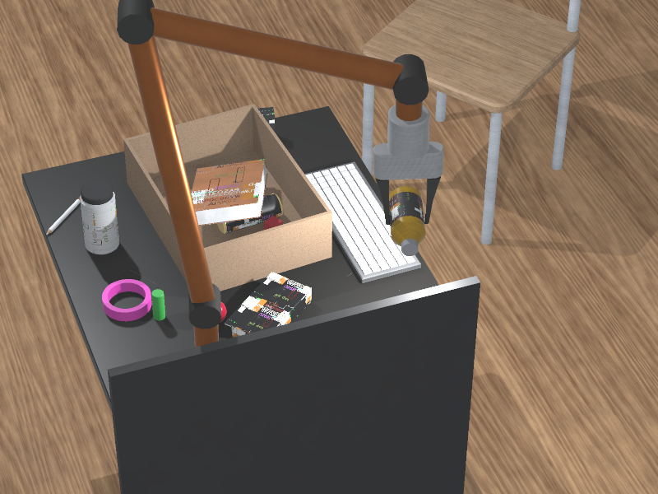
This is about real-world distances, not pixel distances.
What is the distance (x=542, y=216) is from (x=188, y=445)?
5.583 ft

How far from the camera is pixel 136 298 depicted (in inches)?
144.37

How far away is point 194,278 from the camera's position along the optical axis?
329.8 cm

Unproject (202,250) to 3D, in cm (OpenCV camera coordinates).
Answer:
(-22.6, 0.7, 327.3)

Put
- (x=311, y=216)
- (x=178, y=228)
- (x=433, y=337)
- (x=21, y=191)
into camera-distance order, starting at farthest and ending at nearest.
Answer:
(x=21, y=191) → (x=311, y=216) → (x=433, y=337) → (x=178, y=228)

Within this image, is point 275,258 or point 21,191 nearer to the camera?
point 275,258

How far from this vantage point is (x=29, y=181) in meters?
3.942

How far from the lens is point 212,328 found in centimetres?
338.7

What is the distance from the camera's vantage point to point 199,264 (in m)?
3.280

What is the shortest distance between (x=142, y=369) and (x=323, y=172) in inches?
31.51

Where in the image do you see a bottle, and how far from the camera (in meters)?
(406, 219), 3.238 meters

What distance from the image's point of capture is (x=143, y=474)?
350.2cm

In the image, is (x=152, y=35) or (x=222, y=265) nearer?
(x=152, y=35)

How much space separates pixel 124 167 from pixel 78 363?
69.7 centimetres

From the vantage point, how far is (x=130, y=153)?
383.9cm

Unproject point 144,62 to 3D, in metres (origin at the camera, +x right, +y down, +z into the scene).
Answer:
(-0.301, -0.300, 2.978)

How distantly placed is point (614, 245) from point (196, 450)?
5.552ft

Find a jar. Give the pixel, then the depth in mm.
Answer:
[99, 217], 3692 mm

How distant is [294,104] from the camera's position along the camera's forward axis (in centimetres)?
527.2
